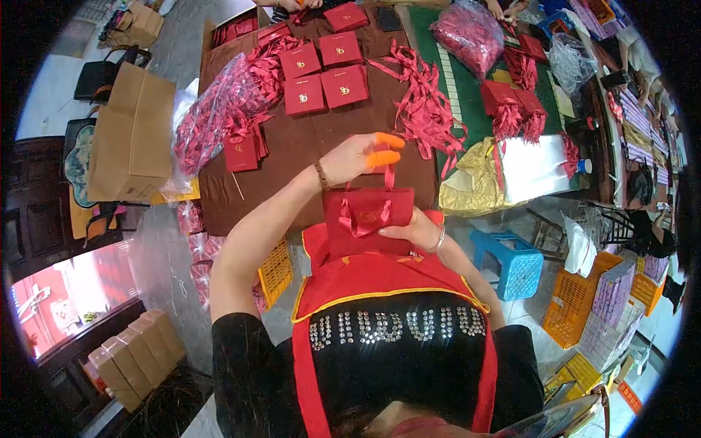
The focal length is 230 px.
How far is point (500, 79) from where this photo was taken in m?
0.663

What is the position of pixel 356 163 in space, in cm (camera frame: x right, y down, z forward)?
(0.8, -7.7, 29.3)

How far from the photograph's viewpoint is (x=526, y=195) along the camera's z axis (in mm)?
743

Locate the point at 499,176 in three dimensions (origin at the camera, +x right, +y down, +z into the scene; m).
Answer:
(0.594, -0.181, 0.742)

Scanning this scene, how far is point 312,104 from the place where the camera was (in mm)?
729

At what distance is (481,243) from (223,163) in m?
1.428

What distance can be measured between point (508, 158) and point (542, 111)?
0.297 m

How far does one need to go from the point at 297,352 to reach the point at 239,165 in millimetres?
791

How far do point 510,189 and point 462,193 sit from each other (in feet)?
0.791

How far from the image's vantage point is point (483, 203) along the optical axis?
78.1cm

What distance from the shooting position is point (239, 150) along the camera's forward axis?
0.760 metres

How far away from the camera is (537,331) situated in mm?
1415

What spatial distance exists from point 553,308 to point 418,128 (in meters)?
1.987

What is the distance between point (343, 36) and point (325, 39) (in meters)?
0.075

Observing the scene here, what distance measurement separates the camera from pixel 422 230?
34.8 centimetres

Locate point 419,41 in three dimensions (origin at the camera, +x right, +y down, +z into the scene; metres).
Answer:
(0.282, -0.742, 0.667)

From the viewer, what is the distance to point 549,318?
52.66 inches

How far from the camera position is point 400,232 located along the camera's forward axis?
35.3cm
